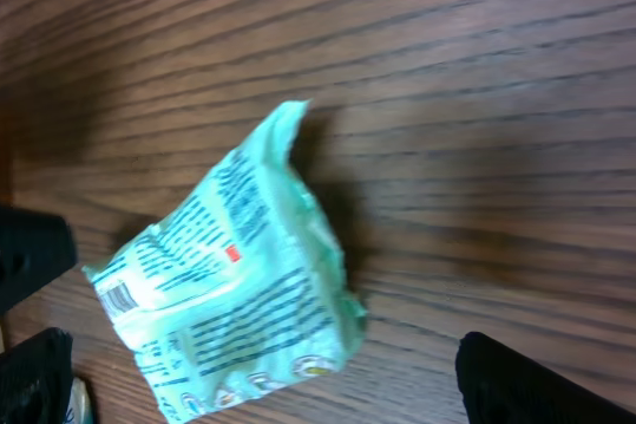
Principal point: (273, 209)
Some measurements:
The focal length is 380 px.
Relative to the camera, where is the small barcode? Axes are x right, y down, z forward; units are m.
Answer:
(-0.060, 0.035, 0.146)
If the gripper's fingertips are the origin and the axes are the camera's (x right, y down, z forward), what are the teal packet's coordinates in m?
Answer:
(-0.012, -0.002, 0.028)
